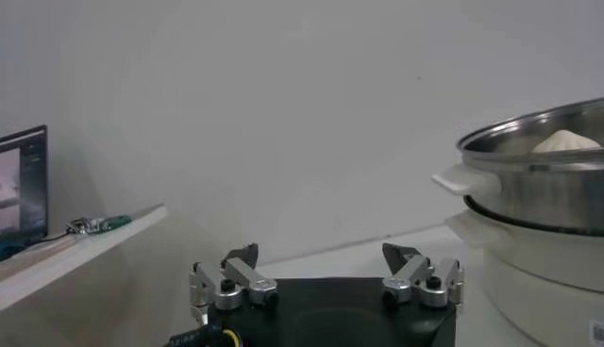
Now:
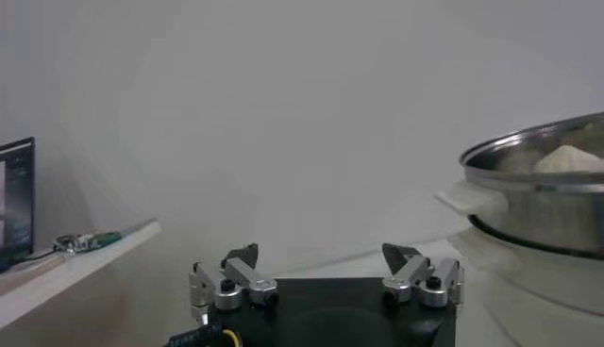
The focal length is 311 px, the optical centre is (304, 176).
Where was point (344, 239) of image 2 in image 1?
[347, 226]
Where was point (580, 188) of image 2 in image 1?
[573, 166]
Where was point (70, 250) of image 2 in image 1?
[82, 231]
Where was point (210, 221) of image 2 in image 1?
[216, 207]
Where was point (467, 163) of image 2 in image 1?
[464, 148]
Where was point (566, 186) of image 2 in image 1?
[556, 165]
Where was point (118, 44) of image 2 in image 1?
[125, 33]
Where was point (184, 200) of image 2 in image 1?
[190, 186]
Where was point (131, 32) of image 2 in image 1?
[138, 21]
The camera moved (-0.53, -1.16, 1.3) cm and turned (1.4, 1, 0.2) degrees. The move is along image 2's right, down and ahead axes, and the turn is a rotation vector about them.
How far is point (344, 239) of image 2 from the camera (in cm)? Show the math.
Match in image 1: (347, 226)
Lens distortion: small
With the camera's turn undone = (347, 226) rotated by (-1.4, -1, -0.2) degrees = (342, 234)
Parallax in y = 234 − 239 = -5 px, too small to triangulate
Depth by eye ≈ 70.1 cm
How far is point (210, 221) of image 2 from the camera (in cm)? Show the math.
Match in image 1: (216, 207)
Lens distortion: small
With the camera's turn undone = (216, 207) rotated by (-1.4, -1, -0.2) degrees = (210, 215)
Parallax in y = 215 − 221 = -6 px, too small to triangulate
Depth by eye ≈ 71.8 cm
